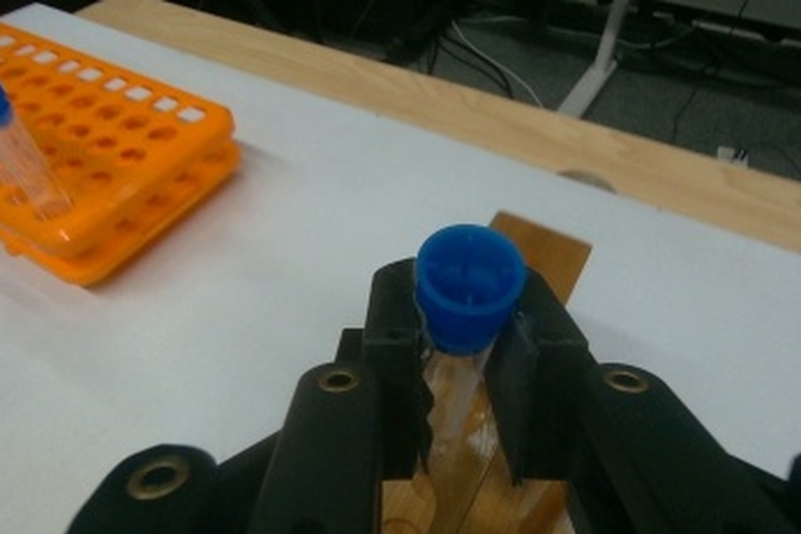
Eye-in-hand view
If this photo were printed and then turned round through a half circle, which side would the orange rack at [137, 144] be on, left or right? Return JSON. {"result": "right"}
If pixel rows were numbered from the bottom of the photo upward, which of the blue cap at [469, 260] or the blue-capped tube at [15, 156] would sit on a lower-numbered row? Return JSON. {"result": "the blue cap"}
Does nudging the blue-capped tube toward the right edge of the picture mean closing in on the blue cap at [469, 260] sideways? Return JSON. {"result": "yes"}
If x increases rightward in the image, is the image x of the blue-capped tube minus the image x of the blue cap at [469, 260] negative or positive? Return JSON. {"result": "negative"}
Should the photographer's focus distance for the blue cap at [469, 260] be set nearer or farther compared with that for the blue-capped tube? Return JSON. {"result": "nearer"}
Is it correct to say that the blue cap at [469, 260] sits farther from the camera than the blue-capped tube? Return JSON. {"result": "no"}
